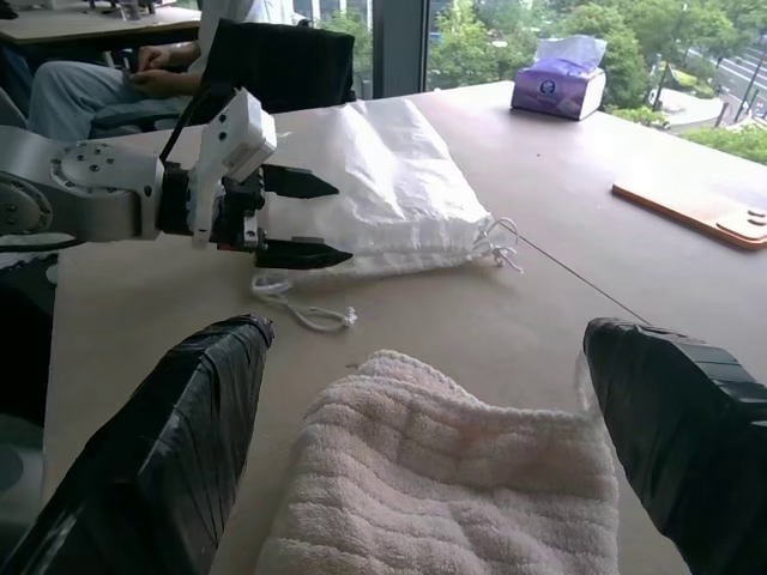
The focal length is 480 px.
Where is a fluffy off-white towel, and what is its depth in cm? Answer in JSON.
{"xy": [420, 478], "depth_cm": 20.5}
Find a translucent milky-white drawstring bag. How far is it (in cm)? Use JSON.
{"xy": [405, 212], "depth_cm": 39.2}
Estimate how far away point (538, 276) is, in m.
0.37
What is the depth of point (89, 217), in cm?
29.5
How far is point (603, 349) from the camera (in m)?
0.09
